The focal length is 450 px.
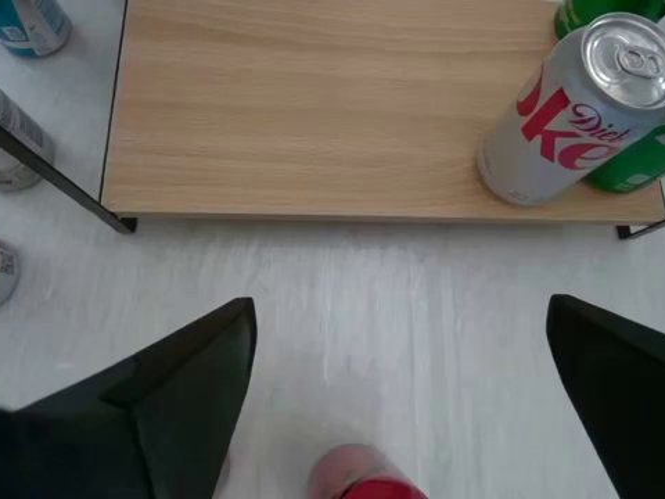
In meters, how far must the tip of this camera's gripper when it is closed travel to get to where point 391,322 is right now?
0.224

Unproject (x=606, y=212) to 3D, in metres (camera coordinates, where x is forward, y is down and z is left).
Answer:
(0.313, -0.027, -0.199)

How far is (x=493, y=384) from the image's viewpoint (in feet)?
1.055

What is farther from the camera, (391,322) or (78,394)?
(391,322)

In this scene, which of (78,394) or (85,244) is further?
(85,244)

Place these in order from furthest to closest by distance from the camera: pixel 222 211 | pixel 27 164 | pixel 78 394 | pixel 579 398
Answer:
1. pixel 222 211
2. pixel 27 164
3. pixel 579 398
4. pixel 78 394

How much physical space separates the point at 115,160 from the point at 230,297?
0.116 metres

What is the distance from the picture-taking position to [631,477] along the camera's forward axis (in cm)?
7.6

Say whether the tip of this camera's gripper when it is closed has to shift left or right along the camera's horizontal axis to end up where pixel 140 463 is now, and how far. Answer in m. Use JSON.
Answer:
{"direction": "left", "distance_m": 0.043}

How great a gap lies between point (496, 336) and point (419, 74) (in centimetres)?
20.4

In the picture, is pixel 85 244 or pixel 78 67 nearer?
pixel 85 244

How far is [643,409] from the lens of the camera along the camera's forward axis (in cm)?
7.3

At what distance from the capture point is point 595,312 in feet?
0.293

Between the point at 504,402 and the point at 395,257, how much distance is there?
13.3 cm

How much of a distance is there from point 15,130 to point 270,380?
8.80 inches

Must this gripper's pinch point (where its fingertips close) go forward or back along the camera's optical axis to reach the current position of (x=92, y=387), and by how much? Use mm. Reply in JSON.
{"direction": "back", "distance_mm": 42}

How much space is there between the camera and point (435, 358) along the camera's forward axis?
324 mm

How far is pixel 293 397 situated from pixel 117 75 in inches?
9.81

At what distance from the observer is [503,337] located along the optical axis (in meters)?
0.332

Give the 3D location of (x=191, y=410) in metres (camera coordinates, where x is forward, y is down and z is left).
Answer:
(0.075, 0.027, 0.023)

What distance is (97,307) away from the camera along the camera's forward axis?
313mm

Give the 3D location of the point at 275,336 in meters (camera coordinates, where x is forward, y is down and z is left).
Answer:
(0.318, 0.061, 0.040)

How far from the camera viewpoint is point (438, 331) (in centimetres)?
32.9

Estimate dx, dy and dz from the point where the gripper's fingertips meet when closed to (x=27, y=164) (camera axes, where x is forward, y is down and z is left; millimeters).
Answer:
(102, -57, 155)

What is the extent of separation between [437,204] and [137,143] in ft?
0.656

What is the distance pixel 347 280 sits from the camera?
33.4 cm

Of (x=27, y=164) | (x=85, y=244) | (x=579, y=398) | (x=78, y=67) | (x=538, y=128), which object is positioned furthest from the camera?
(x=78, y=67)
